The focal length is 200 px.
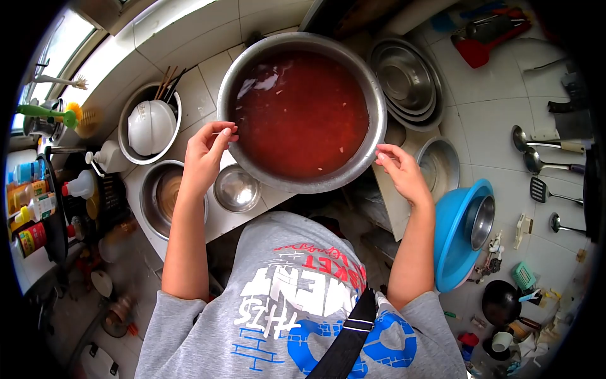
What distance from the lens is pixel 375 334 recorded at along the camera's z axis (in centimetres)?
18.1

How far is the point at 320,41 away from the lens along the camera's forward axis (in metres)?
0.398

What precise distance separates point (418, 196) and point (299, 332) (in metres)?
0.292

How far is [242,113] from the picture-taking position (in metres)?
0.433

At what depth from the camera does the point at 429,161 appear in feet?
2.129

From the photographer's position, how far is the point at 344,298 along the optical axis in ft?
0.843

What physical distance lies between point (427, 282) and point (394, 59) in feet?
2.149

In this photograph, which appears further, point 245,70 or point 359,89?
point 359,89

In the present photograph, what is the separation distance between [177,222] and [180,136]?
0.313 metres

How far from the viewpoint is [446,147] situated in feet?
1.937

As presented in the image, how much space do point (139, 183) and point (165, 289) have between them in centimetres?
38.2

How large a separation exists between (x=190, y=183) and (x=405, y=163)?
374 millimetres

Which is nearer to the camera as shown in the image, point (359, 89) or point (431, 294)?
point (431, 294)

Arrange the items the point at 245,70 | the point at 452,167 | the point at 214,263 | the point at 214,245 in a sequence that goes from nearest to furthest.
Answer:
the point at 245,70 < the point at 452,167 < the point at 214,263 < the point at 214,245

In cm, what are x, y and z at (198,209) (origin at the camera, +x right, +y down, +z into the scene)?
(-16.7, 2.6, 27.9)

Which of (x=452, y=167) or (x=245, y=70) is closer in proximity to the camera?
(x=245, y=70)

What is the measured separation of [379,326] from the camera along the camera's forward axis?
19.8 cm

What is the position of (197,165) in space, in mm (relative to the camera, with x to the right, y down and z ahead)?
(-160, -43, 261)

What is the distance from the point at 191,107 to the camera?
459mm

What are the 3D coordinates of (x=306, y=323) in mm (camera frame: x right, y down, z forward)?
(4, 163, 205)

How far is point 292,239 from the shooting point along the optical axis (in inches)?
17.39

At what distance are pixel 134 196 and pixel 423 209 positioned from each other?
0.780m

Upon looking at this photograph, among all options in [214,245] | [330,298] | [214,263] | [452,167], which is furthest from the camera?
[214,245]
